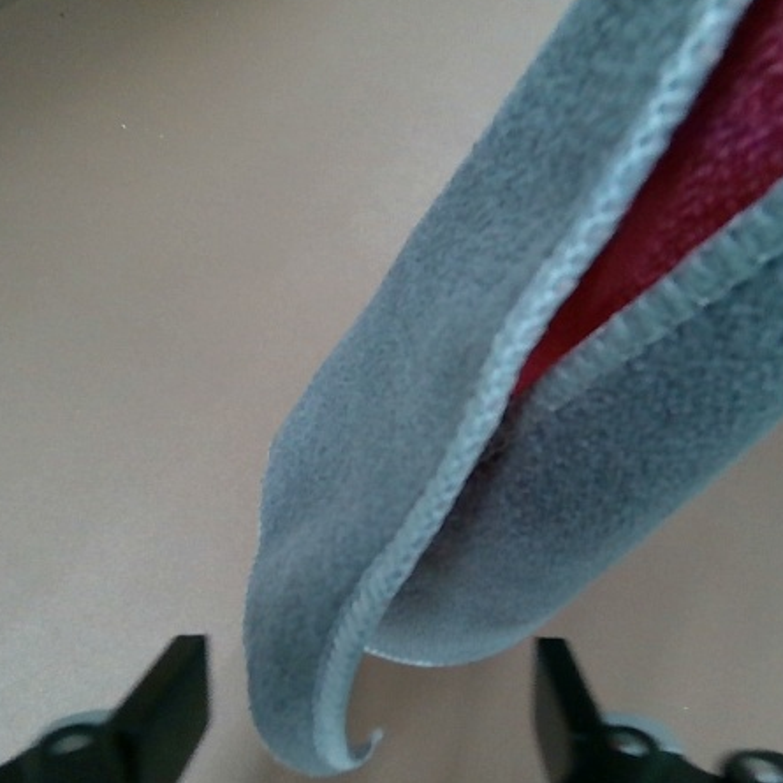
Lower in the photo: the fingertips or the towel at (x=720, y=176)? the fingertips
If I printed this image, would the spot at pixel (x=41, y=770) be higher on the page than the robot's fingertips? no
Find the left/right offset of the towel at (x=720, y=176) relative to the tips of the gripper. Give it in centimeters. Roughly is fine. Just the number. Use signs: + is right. 5
